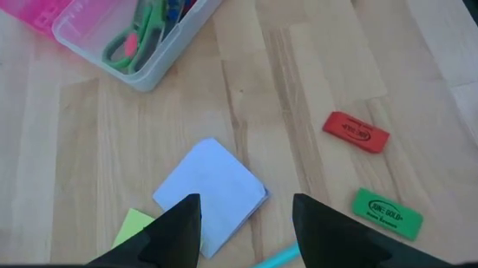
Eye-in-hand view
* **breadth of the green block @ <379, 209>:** 2.0 cm
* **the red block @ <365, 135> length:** 4.9 cm
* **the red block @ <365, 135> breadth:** 2.1 cm
